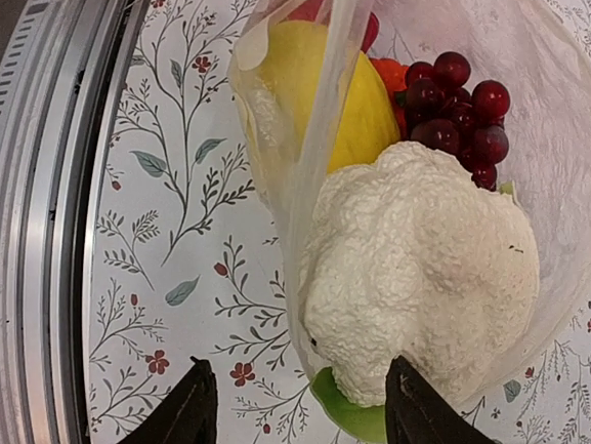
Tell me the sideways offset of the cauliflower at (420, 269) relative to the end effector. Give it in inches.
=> right: 1.3 inches
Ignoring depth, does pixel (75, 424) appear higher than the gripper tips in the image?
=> no
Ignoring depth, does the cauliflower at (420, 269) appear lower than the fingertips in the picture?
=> no
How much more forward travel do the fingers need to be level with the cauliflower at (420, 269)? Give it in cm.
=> about 1.2 centimetres
